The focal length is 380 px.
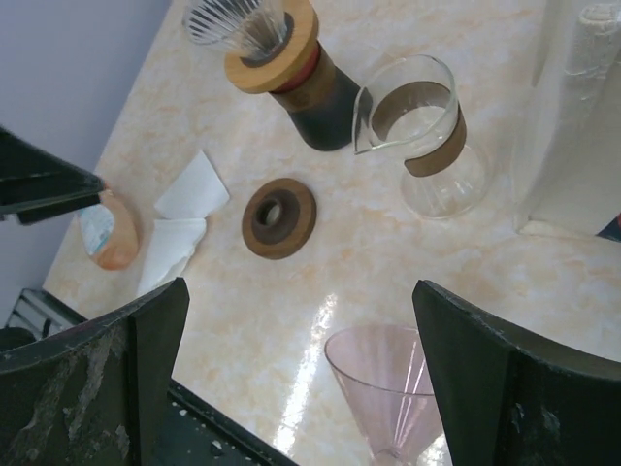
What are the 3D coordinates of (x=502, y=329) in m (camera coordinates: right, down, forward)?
(0.048, 0.024, 0.095)

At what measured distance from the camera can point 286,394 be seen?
0.388m

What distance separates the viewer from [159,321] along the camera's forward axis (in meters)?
0.118

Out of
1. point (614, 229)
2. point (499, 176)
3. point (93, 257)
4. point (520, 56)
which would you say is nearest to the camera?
point (614, 229)

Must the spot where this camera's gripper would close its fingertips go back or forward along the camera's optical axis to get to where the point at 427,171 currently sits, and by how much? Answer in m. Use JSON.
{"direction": "forward", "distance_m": 0.144}

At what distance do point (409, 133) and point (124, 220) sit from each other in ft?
1.506

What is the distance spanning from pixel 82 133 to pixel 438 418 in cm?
80.3

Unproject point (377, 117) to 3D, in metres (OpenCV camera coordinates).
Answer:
(0.054, -0.094, 0.303)

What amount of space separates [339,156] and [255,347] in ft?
0.779

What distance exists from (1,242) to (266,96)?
0.564 meters

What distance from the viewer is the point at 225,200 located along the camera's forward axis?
51.6 cm

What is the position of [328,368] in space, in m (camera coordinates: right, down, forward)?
(0.018, 0.130, 0.373)

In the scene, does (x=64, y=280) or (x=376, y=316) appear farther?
(x=64, y=280)

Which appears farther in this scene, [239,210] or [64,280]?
[64,280]

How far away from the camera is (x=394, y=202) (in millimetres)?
393

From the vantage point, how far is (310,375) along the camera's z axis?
0.381 meters

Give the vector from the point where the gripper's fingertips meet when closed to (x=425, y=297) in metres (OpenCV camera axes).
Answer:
(0.045, 0.002, -0.013)

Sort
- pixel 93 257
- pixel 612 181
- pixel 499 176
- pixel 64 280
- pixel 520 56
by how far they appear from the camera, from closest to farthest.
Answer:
pixel 612 181 < pixel 499 176 < pixel 520 56 < pixel 93 257 < pixel 64 280

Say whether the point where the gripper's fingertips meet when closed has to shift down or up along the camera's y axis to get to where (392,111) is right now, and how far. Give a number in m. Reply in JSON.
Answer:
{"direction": "up", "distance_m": 0.121}

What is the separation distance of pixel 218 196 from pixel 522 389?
48.7 cm

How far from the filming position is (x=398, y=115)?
0.306m

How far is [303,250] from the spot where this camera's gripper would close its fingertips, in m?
0.282

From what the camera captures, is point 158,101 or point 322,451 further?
point 158,101

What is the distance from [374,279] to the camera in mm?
378

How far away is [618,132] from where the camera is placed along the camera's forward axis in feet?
0.495

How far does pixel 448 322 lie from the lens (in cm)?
11.4

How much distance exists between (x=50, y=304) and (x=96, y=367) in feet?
2.365
